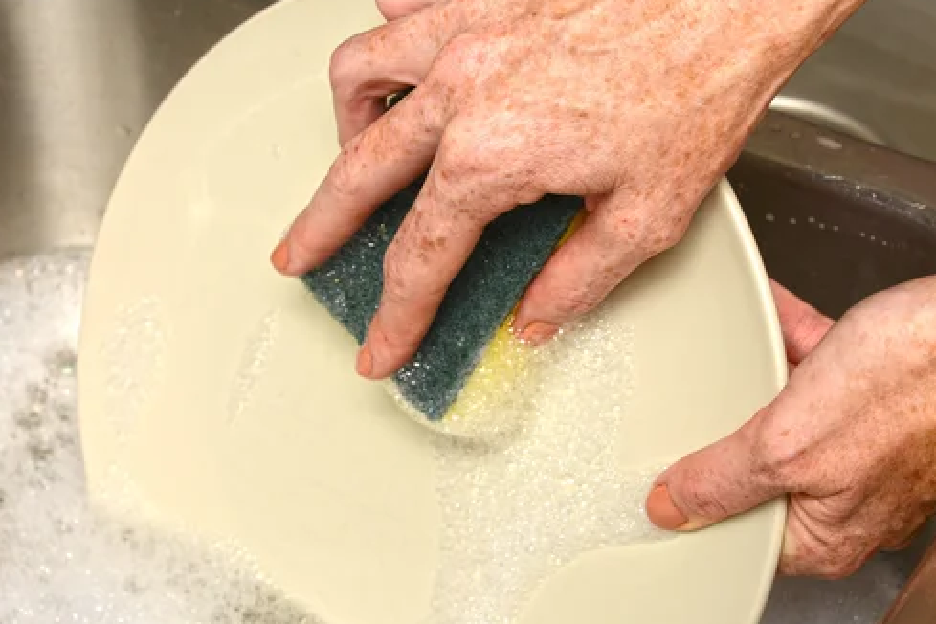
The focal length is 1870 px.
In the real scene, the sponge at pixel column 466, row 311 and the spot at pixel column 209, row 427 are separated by 15.0cm, point to point.
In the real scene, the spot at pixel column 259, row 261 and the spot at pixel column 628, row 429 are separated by 17.5cm, point to point.
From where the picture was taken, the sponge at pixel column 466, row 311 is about 64.9cm away.
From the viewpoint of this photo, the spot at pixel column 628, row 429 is 64.9cm away.
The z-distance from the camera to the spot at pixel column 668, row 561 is 62.8cm.
